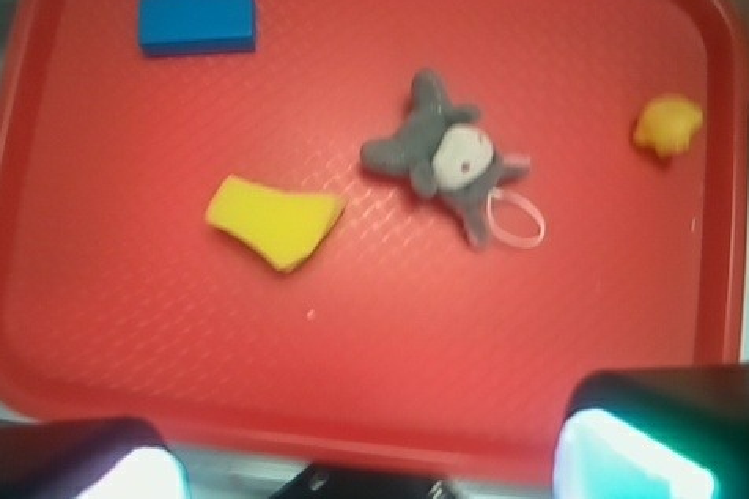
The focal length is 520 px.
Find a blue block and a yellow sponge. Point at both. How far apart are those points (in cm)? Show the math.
Blue block: pixel (216, 19), depth ≈ 27.4 cm
Yellow sponge: pixel (282, 224), depth ≈ 26.5 cm
Gap across the image ≈ 11.8 cm
Depth gap = 27.4 - 26.5 = 0.9 cm
Straight-line distance = √(gap across the image² + depth gap²) = √(11.8² + 0.9²) = 11.8 cm
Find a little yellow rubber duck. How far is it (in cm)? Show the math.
Pixel: (671, 121)
Edge pixels: (655, 152), (683, 96)
Span in the image = √((683 - 655)² + (152 - 96)²) = 63 px
Physical span ≈ 3.4 cm
Depth = focal length × physical span / span in the image = 520 × 3.4 / 63 = 28.1 cm
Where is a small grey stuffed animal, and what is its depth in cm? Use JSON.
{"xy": [446, 156], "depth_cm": 26.4}
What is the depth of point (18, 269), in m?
0.27
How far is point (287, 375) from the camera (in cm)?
27.2
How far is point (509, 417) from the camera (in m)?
0.28
